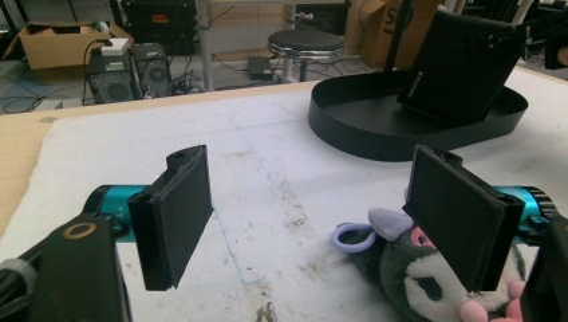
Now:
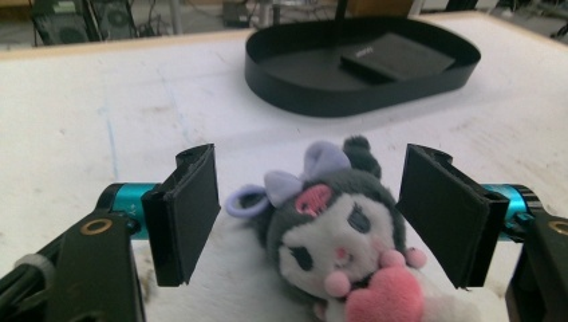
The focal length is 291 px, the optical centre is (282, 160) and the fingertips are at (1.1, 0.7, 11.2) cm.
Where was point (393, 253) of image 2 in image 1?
[520, 283]
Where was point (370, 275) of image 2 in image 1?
[505, 305]
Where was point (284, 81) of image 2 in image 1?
[349, 125]
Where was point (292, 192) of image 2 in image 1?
[407, 227]
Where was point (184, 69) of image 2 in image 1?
[253, 118]
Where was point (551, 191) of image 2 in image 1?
out of view
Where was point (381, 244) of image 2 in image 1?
[507, 275]
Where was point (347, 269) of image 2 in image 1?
[479, 298]
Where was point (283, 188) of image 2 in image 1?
[396, 224]
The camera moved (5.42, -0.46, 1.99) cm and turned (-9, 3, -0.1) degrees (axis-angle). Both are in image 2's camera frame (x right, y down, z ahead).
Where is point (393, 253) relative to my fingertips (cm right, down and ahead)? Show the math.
In image 1: (520, 283)
Lens distortion: small
Without the rotation = (520, 283) rotated by (9, -3, 0.1) degrees = (485, 229)
Disparity in x = 485 - 393 = 92 px
Pixels from centre = 485 - 282 = 203 px
Depth = (focal length * move right - pixels from centre * move ahead) / disparity = (291 * 5.42 - 203 * 1.99) / 92 = (1577.22 - 403.97) / 92 = 1173.25 / 92 = 12.8 cm
Right of the camera = (x - centre x) * depth / focal length = (393 - 282) * 12.8 / 291 = 4.9 cm
Down from the camera = (y - centre y) * depth / focal length = (253 - 160) * 12.8 / 291 = 4.1 cm
Offset = (right, down, depth) - fingertips = (4.9, 4.1, 12.8) - (1.1, 0.7, 11.2) = (3.8, 3.4, 1.6) cm
Between the fingers? no
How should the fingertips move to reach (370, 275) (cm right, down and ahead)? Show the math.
In image 1: (505, 305)
Lens distortion: small
Without the rotation = (505, 305) rotated by (9, -3, 0.1) degrees = (469, 248)
Disparity in x = 469 - 370 = 99 px
Pixels from centre = 469 - 282 = 187 px
Depth = (focal length * move right - pixels from centre * move ahead) / disparity = (291 * 5.42 - 187 * 1.99) / 99 = (1577.22 - 372.13) / 99 = 1205.09 / 99 = 12.2 cm
Right of the camera = (x - centre x) * depth / focal length = (370 - 282) * 12.2 / 291 = 3.7 cm
Down from the camera = (y - centre y) * depth / focal length = (275 - 160) * 12.2 / 291 = 4.8 cm
Offset = (right, down, depth) - fingertips = (3.7, 4.8, 12.2) - (1.1, 0.7, 11.2) = (2.6, 4.1, 1.0) cm
Between the fingers? no
